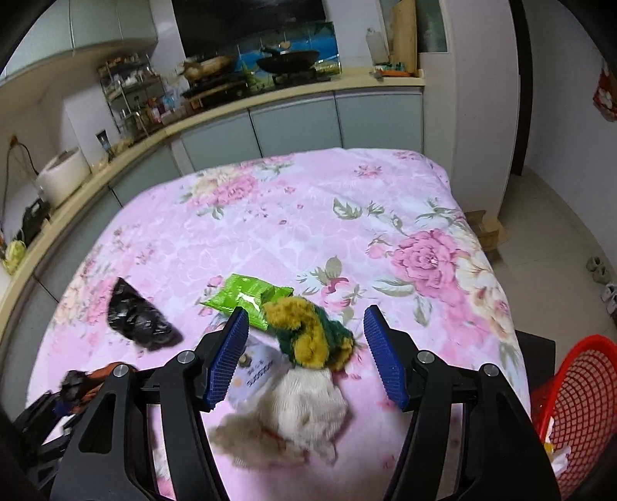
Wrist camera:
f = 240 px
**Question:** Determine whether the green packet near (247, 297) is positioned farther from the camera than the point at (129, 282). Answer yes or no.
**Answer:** No.

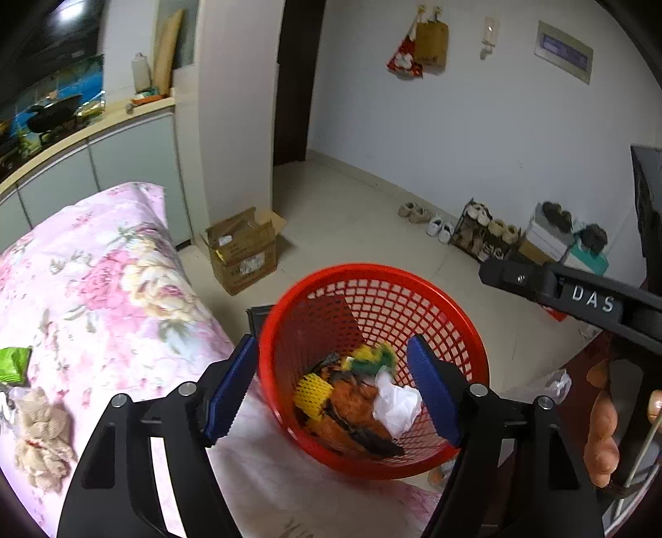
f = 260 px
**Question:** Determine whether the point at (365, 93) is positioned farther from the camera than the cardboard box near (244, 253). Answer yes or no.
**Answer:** Yes.

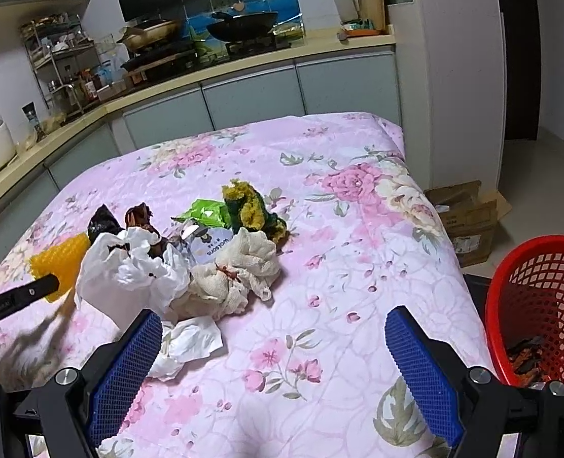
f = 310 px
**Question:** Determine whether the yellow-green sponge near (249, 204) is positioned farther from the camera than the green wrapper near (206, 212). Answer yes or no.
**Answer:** No.

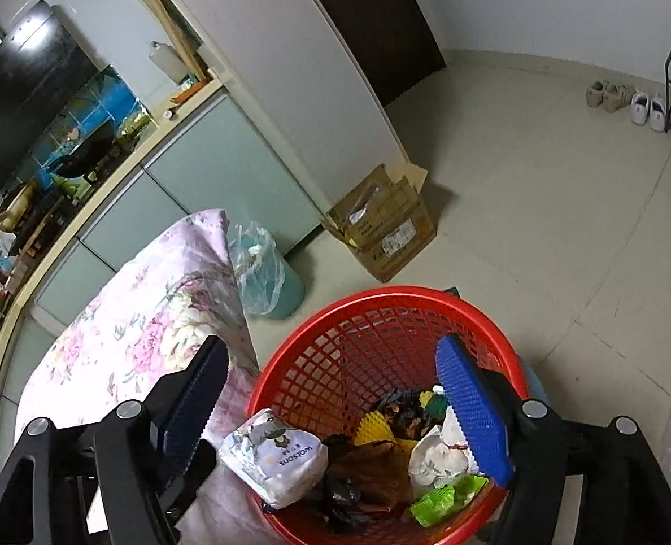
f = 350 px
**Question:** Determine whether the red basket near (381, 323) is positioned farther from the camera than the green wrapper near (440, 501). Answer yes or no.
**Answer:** Yes.

